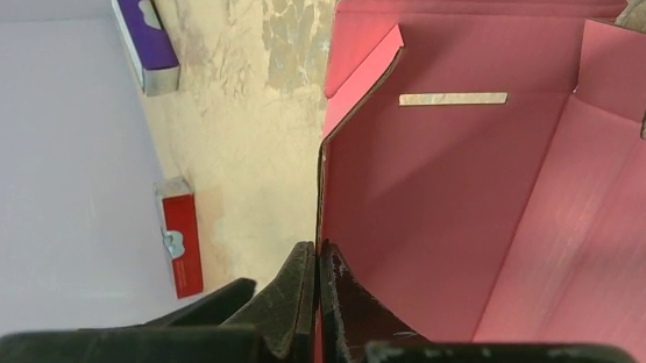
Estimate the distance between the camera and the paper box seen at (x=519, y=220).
Its depth is about 16.9 centimetres.

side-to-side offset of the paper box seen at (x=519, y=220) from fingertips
Just about 7.4 centimetres right.

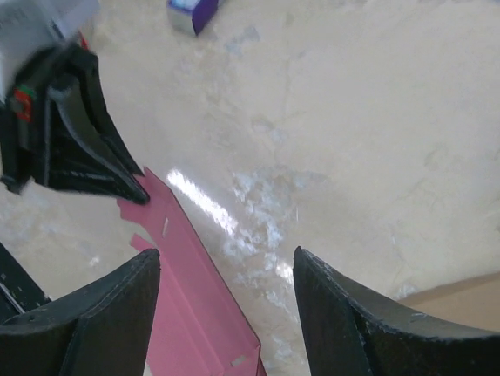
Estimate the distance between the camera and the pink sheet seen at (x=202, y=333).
Its depth is about 29.4 centimetres.

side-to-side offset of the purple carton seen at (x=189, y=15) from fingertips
Just about 5.3 centimetres left.

